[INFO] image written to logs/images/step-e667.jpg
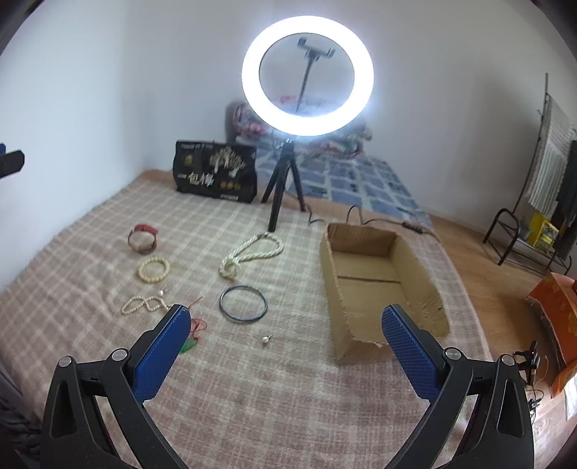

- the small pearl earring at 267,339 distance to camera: 271 millimetres
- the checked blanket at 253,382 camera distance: 223 millimetres
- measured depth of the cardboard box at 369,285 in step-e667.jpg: 384 millimetres
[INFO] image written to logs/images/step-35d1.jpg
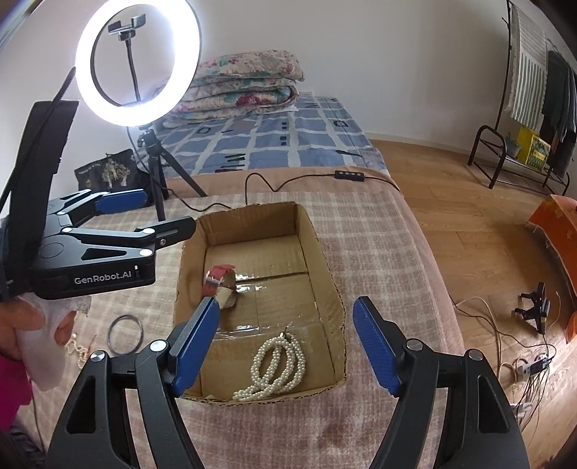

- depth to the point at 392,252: 333 millimetres
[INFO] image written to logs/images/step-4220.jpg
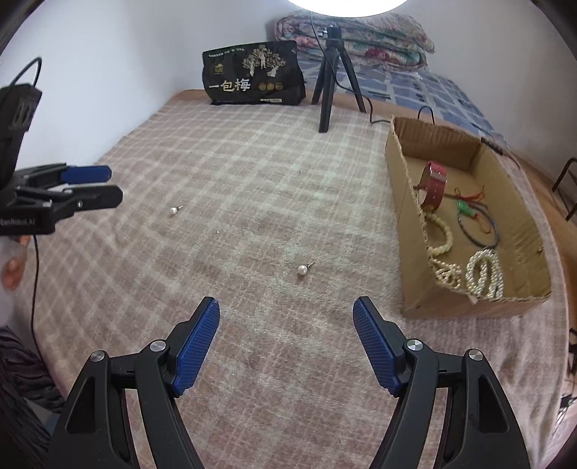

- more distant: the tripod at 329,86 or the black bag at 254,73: The black bag
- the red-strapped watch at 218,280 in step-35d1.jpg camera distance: 251 millimetres
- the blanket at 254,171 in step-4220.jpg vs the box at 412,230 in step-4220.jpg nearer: The box
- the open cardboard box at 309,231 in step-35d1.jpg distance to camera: 309 millimetres
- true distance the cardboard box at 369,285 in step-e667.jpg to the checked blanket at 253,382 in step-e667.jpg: 258 millimetres
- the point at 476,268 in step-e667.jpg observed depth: 1093 millimetres
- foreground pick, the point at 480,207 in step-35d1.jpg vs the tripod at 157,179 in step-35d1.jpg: The tripod at 157,179 in step-35d1.jpg
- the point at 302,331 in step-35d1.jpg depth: 253 millimetres
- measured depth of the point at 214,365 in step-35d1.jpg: 223 millimetres
